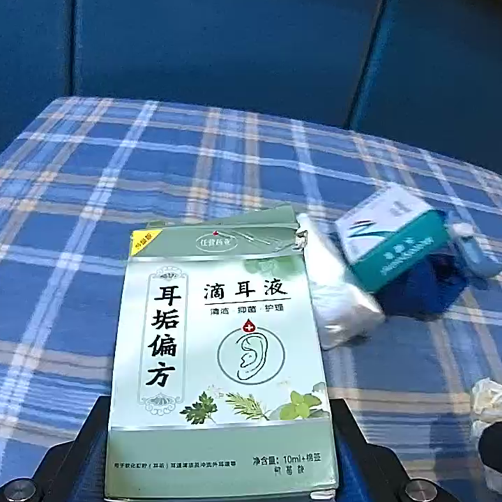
The pale green ear-drop box measures 56 mm across.
The pale green ear-drop box appears at a camera distance of 114 mm.
